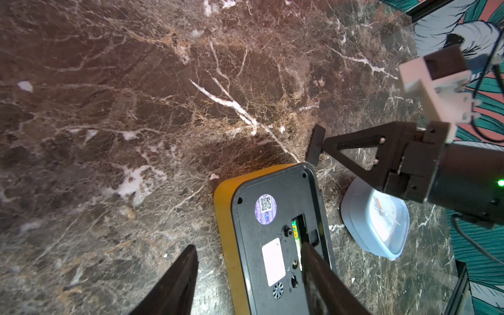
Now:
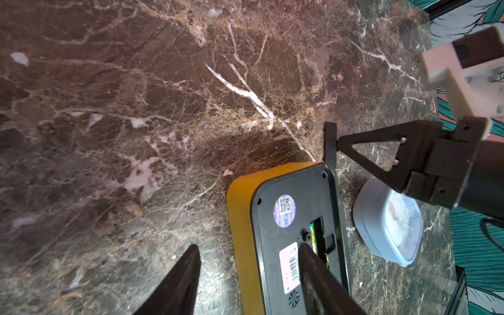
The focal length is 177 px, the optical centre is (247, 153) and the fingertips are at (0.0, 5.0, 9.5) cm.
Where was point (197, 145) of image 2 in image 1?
[184, 153]
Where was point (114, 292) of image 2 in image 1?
[110, 288]
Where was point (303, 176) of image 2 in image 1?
[282, 176]
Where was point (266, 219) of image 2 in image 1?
[247, 217]
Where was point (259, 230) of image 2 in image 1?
[240, 226]
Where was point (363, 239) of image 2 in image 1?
[352, 235]
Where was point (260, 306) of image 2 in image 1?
[245, 298]
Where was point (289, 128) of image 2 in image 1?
[272, 133]
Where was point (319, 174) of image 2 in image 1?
[298, 174]
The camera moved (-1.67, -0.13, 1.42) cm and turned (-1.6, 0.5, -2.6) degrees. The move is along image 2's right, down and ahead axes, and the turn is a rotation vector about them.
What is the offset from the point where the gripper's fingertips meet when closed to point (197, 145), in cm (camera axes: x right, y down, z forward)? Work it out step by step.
Match in image 1: (184, 153)
Lens distortion: small
Without the rotation = (184, 153) rotated by (1.6, -0.5, 2.6) degrees = (182, 145)
Disparity in x = 182 - 197 = -15 px
Pixels from centre = 182 - 247 = -65 px
Depth = (focal length × move right - pixels from centre × move ahead) / disparity = (177 × (-1.67) - (-65) × 1.42) / (-15) = (-295.59 - (-92.3)) / (-15) = -203.29 / (-15) = 13.6 cm
Right of the camera = (x - centre x) × depth / focal length = (197 - 247) × 13.6 / 177 = -3.8 cm
Down from the camera = (y - centre y) × depth / focal length = (145 - 153) × 13.6 / 177 = -0.6 cm
Offset = (right, down, depth) - fingertips = (-3.8, -0.6, 13.6) - (0.0, 5.0, 9.5) = (-3.8, -5.6, 4.1) cm
Between the fingers? no
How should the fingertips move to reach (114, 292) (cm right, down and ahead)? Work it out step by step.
Match in image 1: (110, 288)
Lens distortion: small
Without the rotation = (110, 288) rotated by (1.6, -0.5, 2.6) degrees = (104, 275)
Disparity in y = 275 - 292 = -17 px
Pixels from centre = 275 - 153 = 122 px
Depth = (focal length × move down - pixels from centre × move ahead) / disparity = (177 × (-0.13) - 122 × 1.42) / (-17) = (-23.01 - 173.24) / (-17) = -196.25 / (-17) = 11.5 cm
Right of the camera ≈ -8.7 cm
Down from the camera ≈ 8.5 cm
Offset = (right, down, depth) - fingertips = (-8.7, 8.5, 11.5) - (0.0, 5.0, 9.5) = (-8.7, 3.5, 2.0) cm
Between the fingers? no
